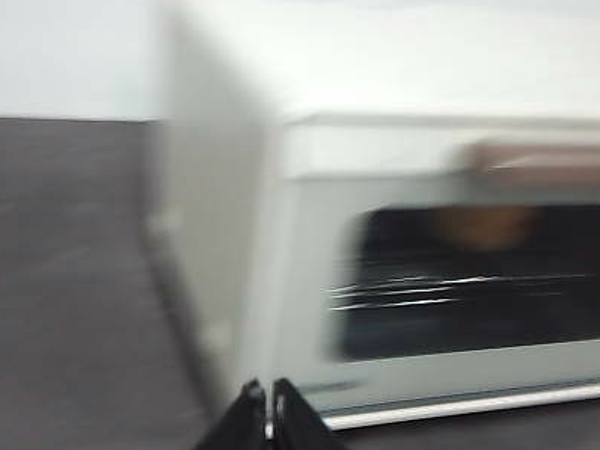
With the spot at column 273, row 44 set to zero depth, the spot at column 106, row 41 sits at 37cm.
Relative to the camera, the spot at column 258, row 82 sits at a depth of 27cm.
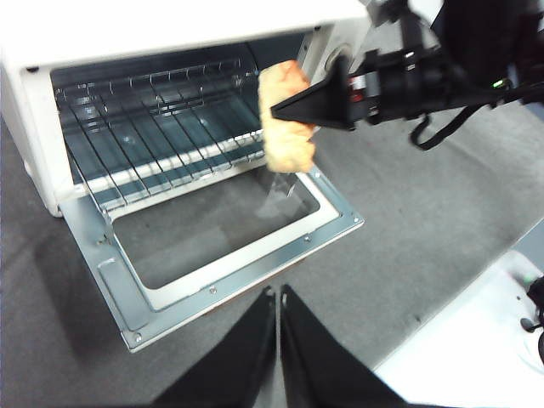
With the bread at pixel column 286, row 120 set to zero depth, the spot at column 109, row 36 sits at -8cm.
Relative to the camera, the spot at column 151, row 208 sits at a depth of 45cm.
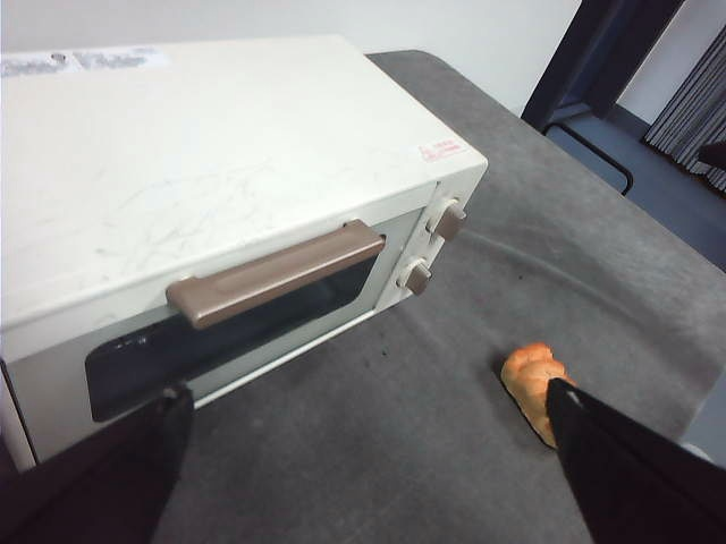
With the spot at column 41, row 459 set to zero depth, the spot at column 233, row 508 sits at 7cm.
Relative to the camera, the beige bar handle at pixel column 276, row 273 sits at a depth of 28cm.
